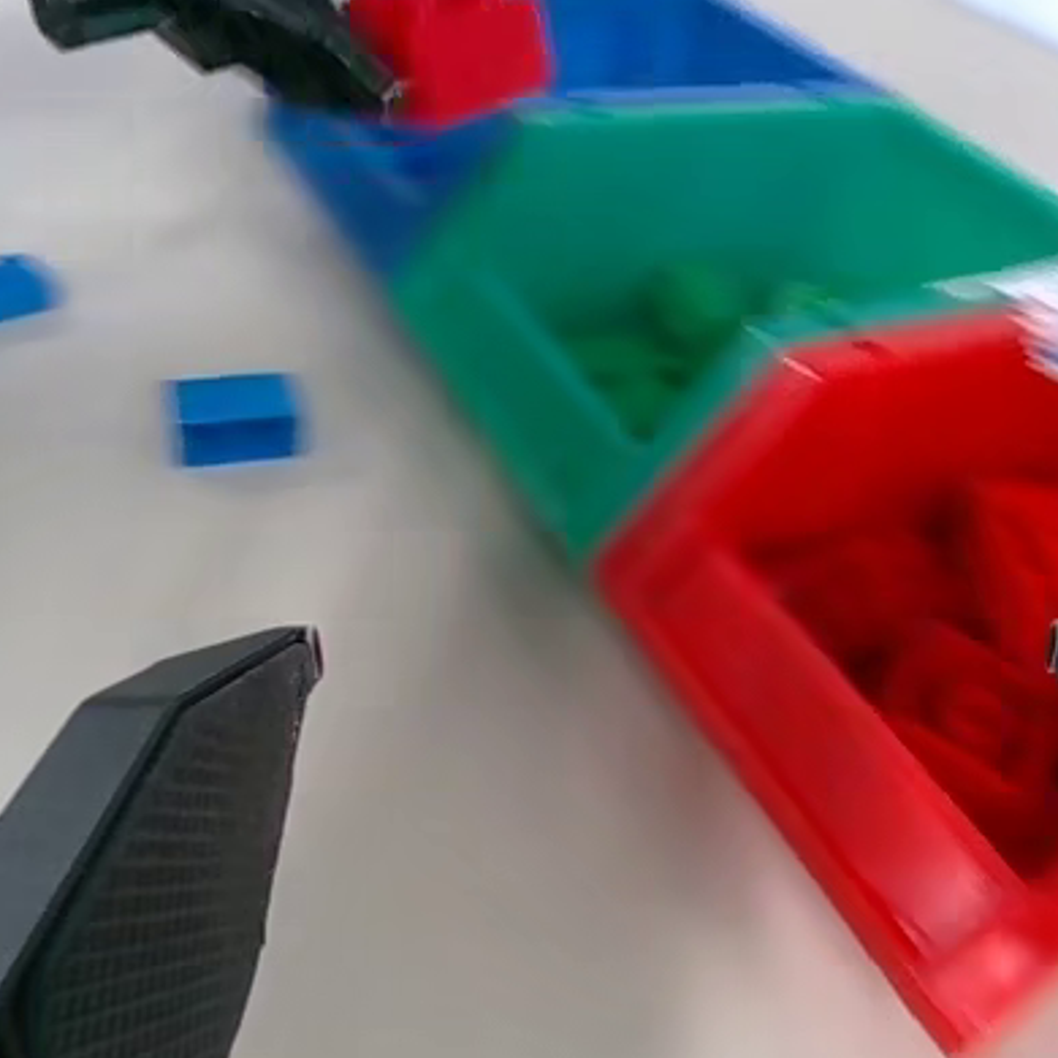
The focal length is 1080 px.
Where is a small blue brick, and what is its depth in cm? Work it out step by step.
Position in the image: (229, 419)
Edge pixels: (174, 425), (298, 412)
Span in the image = sqrt((298 - 174)^2 + (425 - 412)^2) = 125 px
Real span: about 3.1 cm
Distance = focal length * real span / span in the image = 1080 * 3.1 / 125 = 26.8 cm
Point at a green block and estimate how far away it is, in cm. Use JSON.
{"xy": [668, 291], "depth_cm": 33.0}
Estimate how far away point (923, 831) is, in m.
0.189
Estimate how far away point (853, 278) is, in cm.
36.3
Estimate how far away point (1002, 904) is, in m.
0.177
